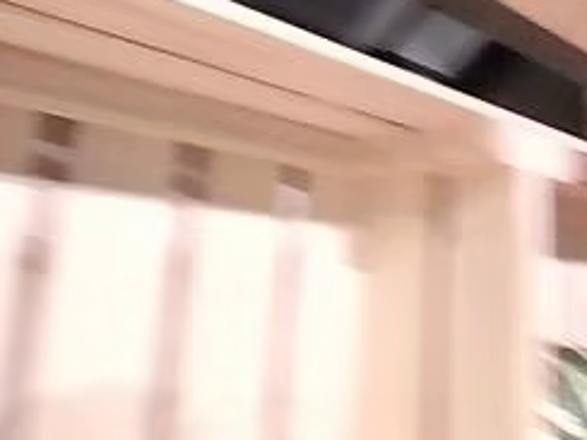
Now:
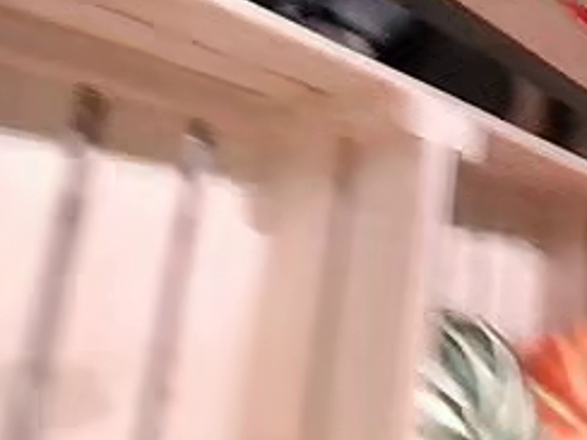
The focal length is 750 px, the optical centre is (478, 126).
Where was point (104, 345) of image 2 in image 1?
[222, 398]
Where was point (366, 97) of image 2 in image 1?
[453, 129]
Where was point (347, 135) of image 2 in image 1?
[438, 171]
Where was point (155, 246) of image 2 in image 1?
[262, 295]
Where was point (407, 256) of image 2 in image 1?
[512, 286]
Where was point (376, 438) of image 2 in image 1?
out of view
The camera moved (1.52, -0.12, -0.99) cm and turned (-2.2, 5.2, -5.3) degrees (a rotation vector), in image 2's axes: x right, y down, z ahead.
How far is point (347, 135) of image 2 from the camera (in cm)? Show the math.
Same point in image 1: (438, 171)
Lens distortion: small
Corrected for the turn = (438, 171) rotated by (2.2, -5.2, 5.3) degrees = (367, 135)
Parallax in x = 367 - 347 = 20 px
Pixels from centre = 367 - 478 = -111 px
Depth = (focal length · move right - pixels from centre · move ahead) / parallax = (750 · 1.52 - (-111) · (-0.99)) / 20 = (1140 - 109.89) / 20 = 1030.11 / 20 = 51.5 cm
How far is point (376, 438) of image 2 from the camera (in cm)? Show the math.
Same point in image 1: out of view, so can't triangulate
Estimated depth ≈ 44.1 cm
